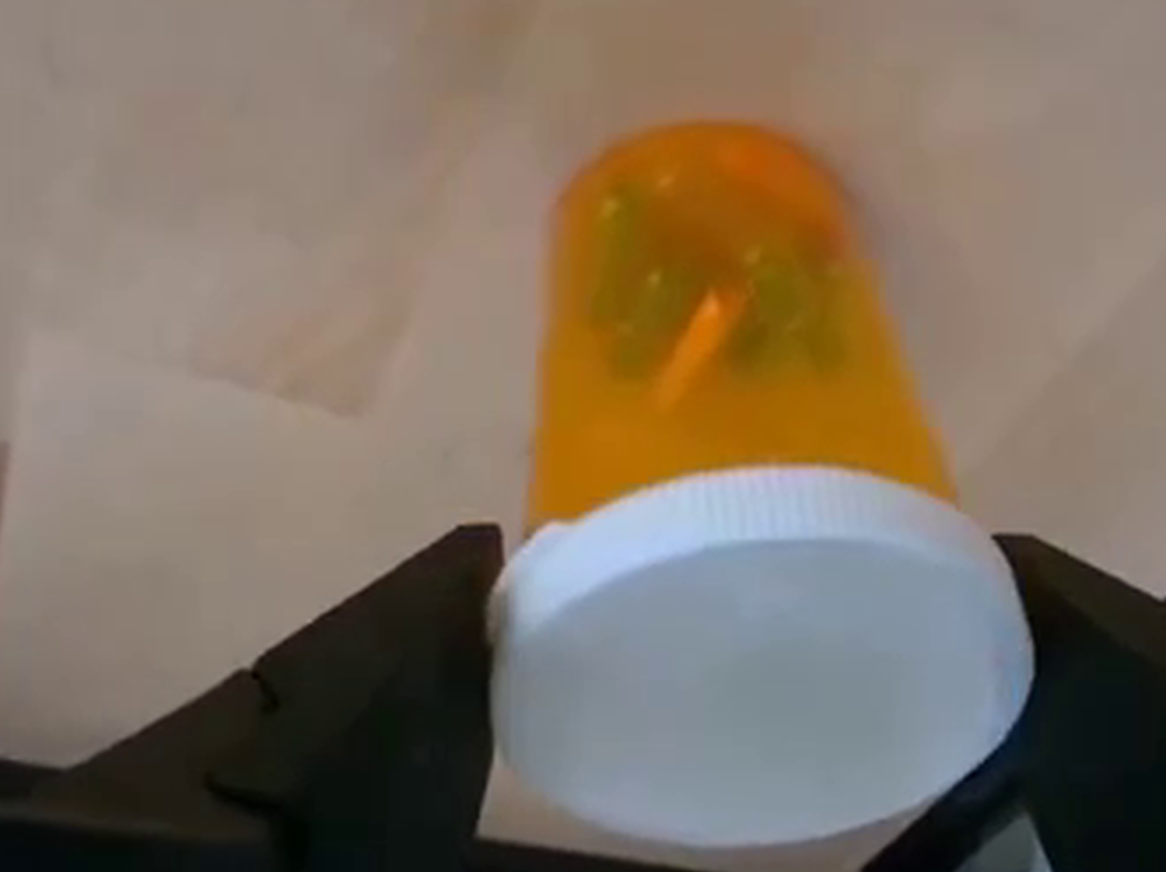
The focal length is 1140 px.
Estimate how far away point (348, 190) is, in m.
0.13
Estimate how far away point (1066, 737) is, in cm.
8.9
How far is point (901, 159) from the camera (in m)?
0.14
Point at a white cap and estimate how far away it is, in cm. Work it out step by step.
Position in the image: (761, 632)
Opposite edges: (498, 656), (1031, 656)
Size in pixels = 1031 - 498 = 533 px
True size: about 4.2 cm
Distance from the camera = focal length * true size / size in pixels = 1140 * 4.2 / 533 = 9.0 cm
